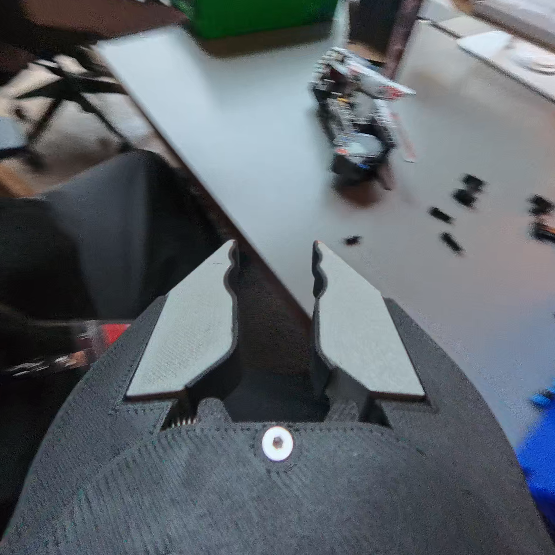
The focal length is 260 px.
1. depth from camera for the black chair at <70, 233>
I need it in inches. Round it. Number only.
9
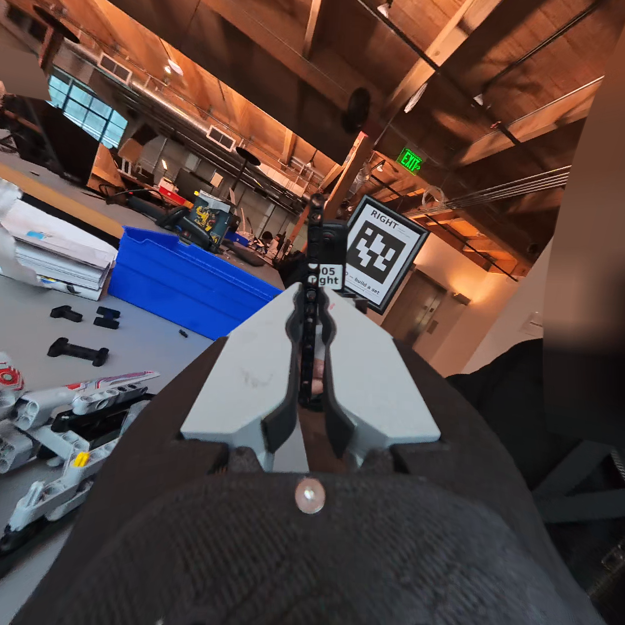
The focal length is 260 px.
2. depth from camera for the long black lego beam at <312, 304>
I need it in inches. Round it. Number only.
5
